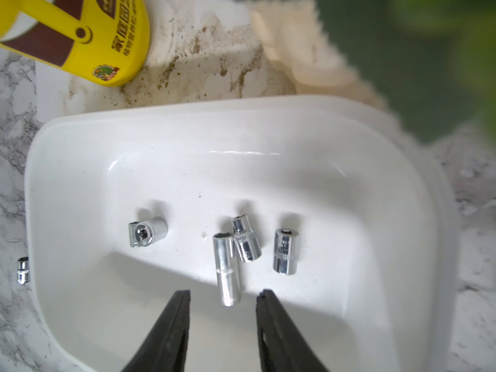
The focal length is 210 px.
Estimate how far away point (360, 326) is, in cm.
13.2
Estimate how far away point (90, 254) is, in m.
0.204
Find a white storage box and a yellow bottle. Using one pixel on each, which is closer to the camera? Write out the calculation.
White storage box: at (30, 181), depth ≈ 15.7 cm
Yellow bottle: at (63, 35), depth ≈ 11.5 cm
Depths: 11.5 < 15.7
Answer: yellow bottle
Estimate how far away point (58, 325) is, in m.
0.165
